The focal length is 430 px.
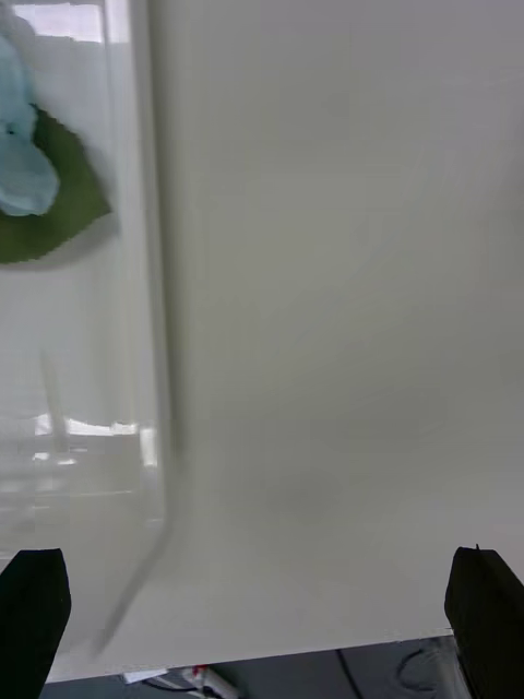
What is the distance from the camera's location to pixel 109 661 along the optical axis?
35.2 cm

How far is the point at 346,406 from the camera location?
0.302m

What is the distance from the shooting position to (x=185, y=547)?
0.325 m

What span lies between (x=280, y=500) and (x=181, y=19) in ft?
1.020

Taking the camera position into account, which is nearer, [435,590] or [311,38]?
[311,38]

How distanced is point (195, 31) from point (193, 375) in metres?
0.198

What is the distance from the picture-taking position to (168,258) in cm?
26.3

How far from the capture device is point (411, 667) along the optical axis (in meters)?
1.244

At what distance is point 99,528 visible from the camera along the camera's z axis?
12.25 inches

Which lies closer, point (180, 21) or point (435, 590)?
point (180, 21)

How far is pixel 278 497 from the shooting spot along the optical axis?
319mm

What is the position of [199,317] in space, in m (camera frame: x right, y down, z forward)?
(-0.039, -0.021, 0.275)

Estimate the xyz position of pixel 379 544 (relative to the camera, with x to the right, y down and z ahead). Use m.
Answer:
(0.096, 0.156, 0.341)

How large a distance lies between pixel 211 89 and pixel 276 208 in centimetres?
7.4

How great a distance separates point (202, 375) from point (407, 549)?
0.223m

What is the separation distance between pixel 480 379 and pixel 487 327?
0.127 feet

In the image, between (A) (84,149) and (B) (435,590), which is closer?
(A) (84,149)

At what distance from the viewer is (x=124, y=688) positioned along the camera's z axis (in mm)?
1328

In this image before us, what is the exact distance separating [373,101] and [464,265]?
11.8 centimetres

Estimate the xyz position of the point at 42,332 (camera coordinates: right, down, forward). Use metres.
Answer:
(-0.132, -0.010, 0.259)

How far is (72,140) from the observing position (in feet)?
0.749
